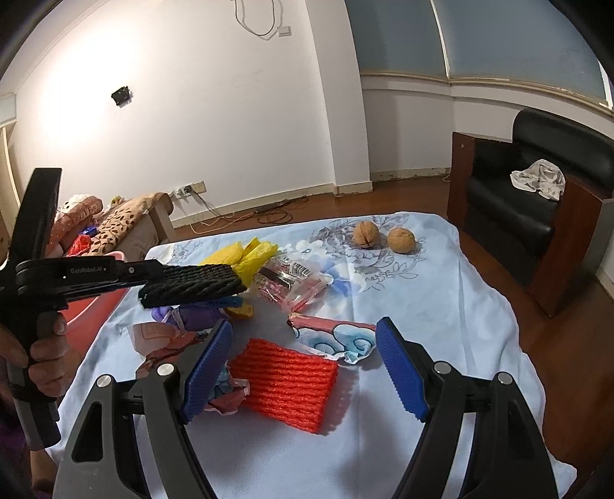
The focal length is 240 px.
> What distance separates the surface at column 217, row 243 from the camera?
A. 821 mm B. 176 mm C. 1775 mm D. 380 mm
D
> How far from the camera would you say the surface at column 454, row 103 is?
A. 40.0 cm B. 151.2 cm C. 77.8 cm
B
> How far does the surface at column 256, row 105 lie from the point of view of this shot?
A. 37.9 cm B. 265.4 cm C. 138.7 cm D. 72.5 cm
C
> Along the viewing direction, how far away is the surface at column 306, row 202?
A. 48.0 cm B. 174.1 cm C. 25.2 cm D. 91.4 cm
B
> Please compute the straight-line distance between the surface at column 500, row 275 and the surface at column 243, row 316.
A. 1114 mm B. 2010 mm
A
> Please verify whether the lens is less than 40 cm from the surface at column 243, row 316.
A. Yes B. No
A
